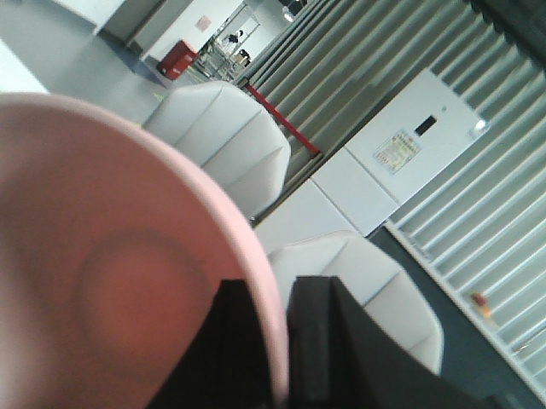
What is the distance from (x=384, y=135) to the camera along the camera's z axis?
109.90 inches

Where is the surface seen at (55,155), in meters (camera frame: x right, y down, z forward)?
(-0.066, -0.012, 0.129)

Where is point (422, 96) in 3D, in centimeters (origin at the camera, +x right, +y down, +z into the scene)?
(98.0, -63.3, 272.5)

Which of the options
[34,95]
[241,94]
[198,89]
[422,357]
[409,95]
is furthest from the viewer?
[409,95]

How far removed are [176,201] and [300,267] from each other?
836 mm

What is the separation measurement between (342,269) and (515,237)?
8.827 ft

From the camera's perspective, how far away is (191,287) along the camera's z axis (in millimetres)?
149

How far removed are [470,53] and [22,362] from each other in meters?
3.67

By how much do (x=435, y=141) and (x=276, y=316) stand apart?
2829mm

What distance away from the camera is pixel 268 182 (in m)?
1.36

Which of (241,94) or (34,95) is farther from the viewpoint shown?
(241,94)

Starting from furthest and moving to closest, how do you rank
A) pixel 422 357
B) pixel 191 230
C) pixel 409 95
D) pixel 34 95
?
pixel 409 95, pixel 422 357, pixel 191 230, pixel 34 95

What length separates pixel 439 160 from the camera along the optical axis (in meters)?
2.69

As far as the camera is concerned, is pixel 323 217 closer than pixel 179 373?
No

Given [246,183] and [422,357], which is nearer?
[422,357]

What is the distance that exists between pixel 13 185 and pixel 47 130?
2.8 centimetres

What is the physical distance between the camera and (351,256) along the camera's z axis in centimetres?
100.3

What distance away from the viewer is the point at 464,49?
3.25m

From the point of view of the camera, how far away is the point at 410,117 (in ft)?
9.00

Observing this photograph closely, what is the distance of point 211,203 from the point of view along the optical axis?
0.10 metres

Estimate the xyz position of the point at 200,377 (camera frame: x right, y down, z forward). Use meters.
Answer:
(-0.012, 0.032, 0.075)

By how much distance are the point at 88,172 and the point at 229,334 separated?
0.08 m

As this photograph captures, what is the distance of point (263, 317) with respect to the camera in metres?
0.09
